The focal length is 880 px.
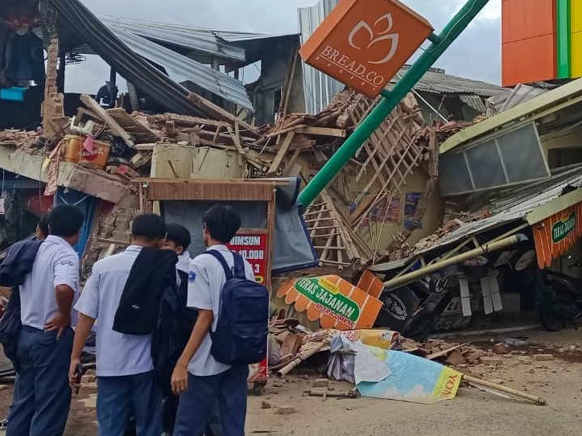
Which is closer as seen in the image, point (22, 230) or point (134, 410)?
point (134, 410)

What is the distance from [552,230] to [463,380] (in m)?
4.15

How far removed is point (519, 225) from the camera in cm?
1231

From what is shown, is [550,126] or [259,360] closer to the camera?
[259,360]

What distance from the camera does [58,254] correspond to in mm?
5698

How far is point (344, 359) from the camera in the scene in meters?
9.38

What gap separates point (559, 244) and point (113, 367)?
8.61 meters

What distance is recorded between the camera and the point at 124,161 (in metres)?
13.8

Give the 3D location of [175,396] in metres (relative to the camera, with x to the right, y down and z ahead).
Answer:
(-0.76, 1.19, 6.16)

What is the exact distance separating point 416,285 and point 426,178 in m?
3.68

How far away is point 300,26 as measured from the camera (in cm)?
1935

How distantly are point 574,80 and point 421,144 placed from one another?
3.13 metres

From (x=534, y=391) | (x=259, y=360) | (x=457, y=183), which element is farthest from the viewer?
(x=457, y=183)

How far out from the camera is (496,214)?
44.5 feet

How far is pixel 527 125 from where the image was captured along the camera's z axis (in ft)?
47.2

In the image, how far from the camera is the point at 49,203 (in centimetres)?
1500

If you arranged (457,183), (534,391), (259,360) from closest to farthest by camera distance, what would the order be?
1. (259,360)
2. (534,391)
3. (457,183)

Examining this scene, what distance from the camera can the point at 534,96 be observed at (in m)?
15.5

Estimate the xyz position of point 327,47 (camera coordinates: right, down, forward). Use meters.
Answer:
(0.40, -1.90, 9.69)

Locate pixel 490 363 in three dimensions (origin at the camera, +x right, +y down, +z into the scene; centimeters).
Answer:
(240, 174, 1060)

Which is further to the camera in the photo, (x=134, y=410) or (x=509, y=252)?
(x=509, y=252)

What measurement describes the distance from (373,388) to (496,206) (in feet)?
21.5

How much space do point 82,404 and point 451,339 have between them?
5655mm
